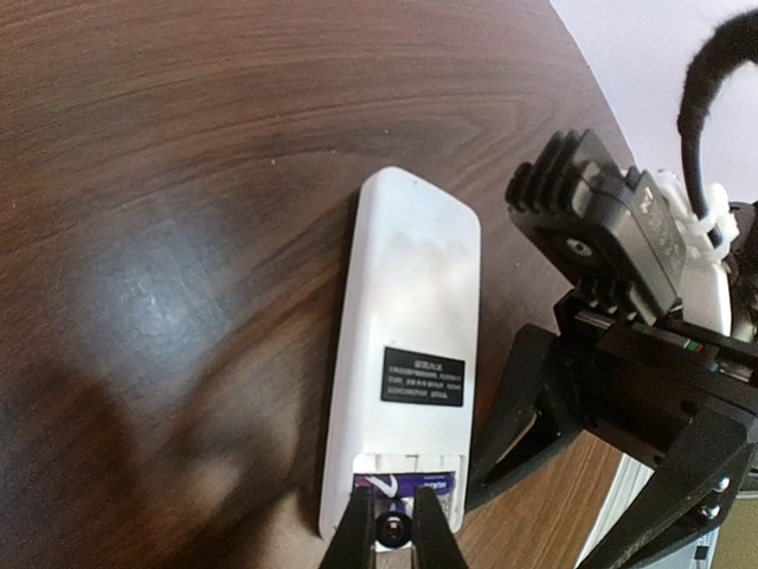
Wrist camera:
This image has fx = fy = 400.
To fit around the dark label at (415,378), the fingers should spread 1.6 cm.
